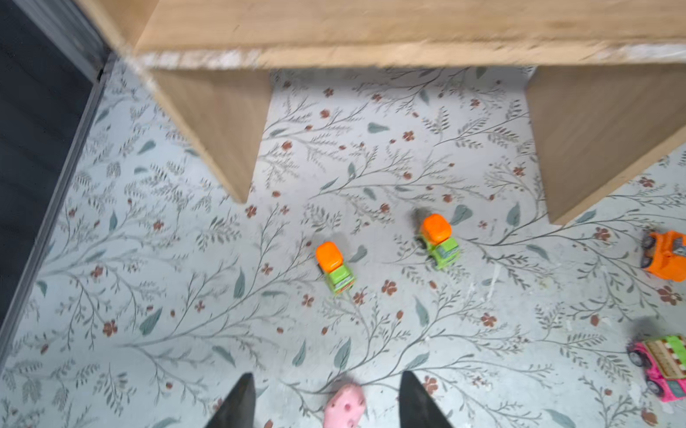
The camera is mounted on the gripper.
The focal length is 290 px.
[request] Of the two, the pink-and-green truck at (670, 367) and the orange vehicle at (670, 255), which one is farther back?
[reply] The orange vehicle
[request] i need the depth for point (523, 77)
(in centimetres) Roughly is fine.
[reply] Around 45 cm
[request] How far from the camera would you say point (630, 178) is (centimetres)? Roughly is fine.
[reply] Around 26 cm
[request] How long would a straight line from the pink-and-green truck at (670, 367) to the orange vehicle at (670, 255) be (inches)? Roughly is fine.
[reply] Around 4 in
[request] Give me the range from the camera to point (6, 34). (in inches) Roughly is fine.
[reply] Around 16 in
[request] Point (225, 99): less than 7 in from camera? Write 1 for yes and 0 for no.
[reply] 0
